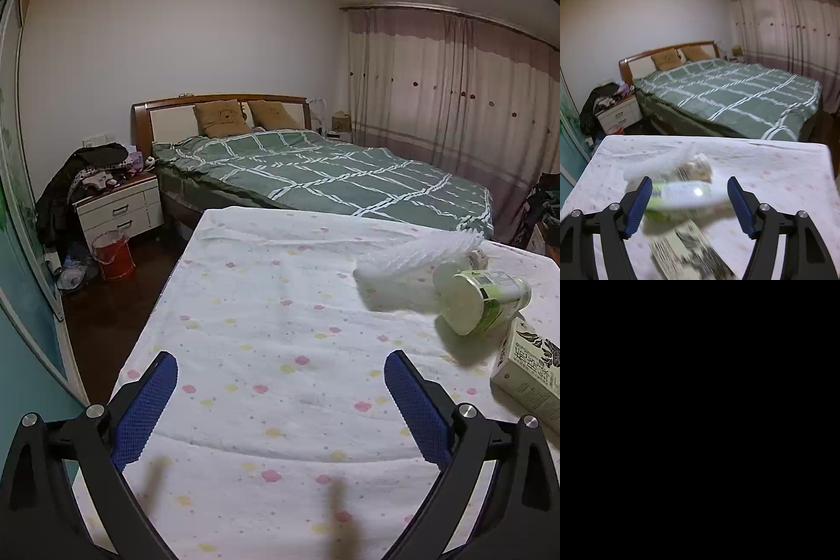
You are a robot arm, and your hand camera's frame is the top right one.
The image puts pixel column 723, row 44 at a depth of 258.3 cm.
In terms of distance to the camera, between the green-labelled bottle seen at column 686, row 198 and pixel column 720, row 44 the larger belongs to pixel column 720, row 44.
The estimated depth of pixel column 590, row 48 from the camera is 122.9 cm.
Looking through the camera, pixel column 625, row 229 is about 5.4 cm away.
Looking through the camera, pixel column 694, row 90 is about 119.3 cm away.
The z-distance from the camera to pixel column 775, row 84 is 118.1 cm.
